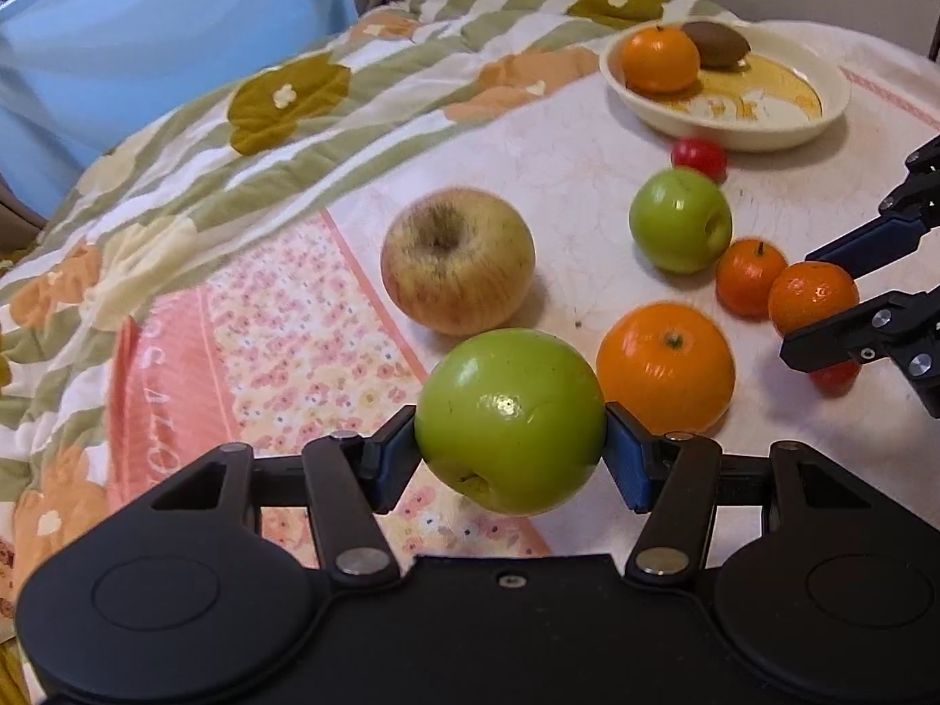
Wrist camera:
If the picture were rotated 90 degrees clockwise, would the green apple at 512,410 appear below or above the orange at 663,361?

above

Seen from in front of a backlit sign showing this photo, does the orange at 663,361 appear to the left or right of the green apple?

right

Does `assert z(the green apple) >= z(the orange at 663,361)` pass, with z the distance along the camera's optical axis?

no

